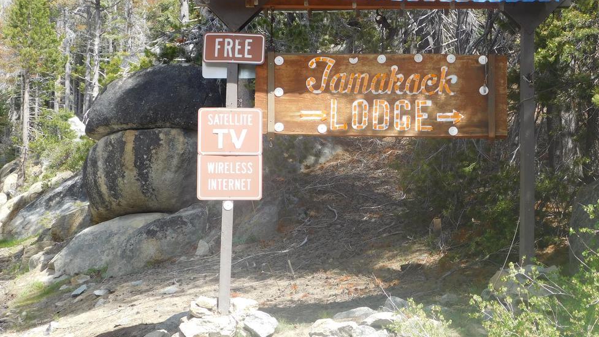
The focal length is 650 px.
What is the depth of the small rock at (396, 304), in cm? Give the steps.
Opposite edges: (383, 305), (407, 305)
Real size: about 27.1 cm
Size in the image = 407 - 383 = 24 px
Depth = focal length * real size / size in the image = 650 * 27.1 / 24 = 734.0 cm
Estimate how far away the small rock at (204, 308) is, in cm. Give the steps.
Opposite edges: (189, 307), (216, 307)
Real size: about 29.3 cm
Size in the image = 216 - 189 = 27 px
Depth = focal length * real size / size in the image = 650 * 29.3 / 27 = 705.4 cm
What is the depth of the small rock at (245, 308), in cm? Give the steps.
Opposite edges: (230, 306), (258, 306)
Real size: about 30.6 cm
Size in the image = 258 - 230 = 28 px
Depth = focal length * real size / size in the image = 650 * 30.6 / 28 = 710.4 cm
